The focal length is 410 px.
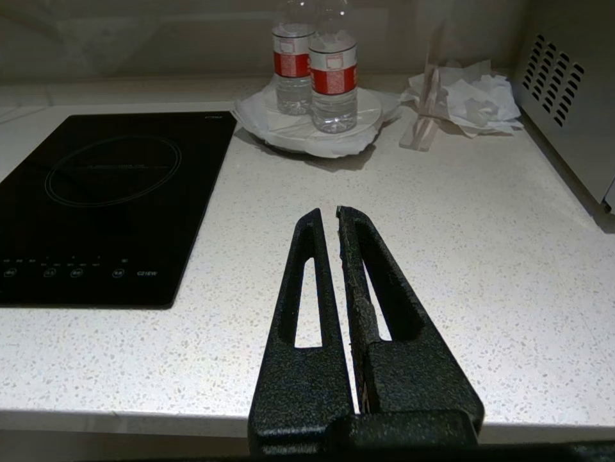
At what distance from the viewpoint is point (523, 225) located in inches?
18.66

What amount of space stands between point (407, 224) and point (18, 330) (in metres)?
0.41

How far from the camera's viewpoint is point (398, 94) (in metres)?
0.71

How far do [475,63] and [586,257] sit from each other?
410 millimetres

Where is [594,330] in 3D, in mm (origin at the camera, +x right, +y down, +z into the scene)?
(257, 89, 368)

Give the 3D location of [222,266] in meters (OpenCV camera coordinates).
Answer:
(-0.090, 0.038, 0.438)

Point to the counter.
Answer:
(501, 270)

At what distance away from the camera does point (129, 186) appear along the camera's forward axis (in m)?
0.55

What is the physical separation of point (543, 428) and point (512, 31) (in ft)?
2.03

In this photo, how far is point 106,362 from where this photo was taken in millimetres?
358

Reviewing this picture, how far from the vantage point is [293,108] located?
2.080ft

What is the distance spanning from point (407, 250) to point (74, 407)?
341 mm

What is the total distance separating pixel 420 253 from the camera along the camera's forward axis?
17.48 inches

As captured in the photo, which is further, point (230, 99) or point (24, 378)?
point (230, 99)

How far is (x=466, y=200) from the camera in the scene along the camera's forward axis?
51.1cm

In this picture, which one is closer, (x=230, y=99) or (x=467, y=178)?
(x=467, y=178)

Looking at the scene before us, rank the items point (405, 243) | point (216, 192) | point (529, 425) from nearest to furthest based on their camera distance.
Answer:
point (529, 425) < point (405, 243) < point (216, 192)

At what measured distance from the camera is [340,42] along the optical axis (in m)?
0.52
